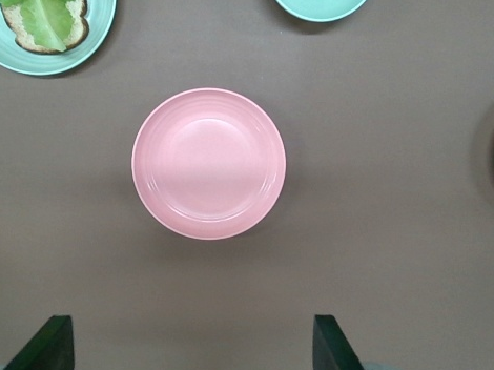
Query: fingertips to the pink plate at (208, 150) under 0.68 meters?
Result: yes
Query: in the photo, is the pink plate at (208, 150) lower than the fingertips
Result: no
